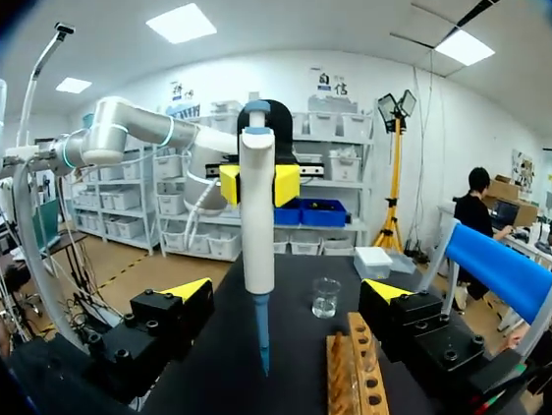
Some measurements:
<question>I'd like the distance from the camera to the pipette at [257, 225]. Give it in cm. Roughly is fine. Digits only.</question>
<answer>14</answer>
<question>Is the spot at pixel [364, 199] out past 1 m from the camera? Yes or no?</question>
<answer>Yes.</answer>
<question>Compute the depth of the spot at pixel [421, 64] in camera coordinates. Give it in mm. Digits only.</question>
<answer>1742</answer>
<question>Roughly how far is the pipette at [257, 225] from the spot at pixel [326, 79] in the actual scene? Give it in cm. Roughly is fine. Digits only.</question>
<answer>258</answer>
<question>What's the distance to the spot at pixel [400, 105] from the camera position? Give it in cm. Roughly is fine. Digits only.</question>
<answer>137</answer>
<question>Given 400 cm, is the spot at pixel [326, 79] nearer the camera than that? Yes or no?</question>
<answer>Yes.</answer>
